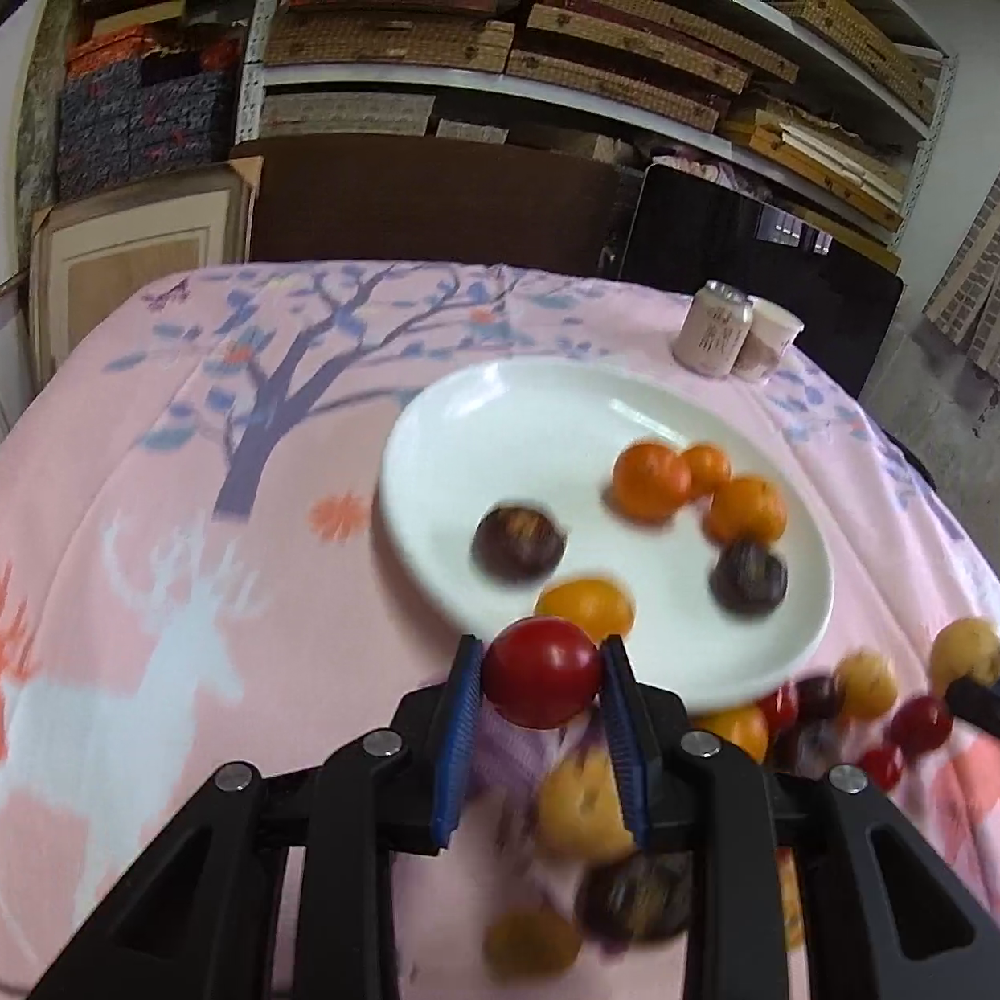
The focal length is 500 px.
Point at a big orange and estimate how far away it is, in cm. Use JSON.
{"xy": [650, 477], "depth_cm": 26.0}
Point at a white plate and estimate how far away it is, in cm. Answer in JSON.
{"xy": [512, 429], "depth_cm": 30.9}
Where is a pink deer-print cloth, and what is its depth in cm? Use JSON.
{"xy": [168, 589], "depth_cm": 18.4}
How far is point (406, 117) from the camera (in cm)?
78.8
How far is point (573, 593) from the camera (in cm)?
19.2
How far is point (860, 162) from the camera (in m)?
0.904
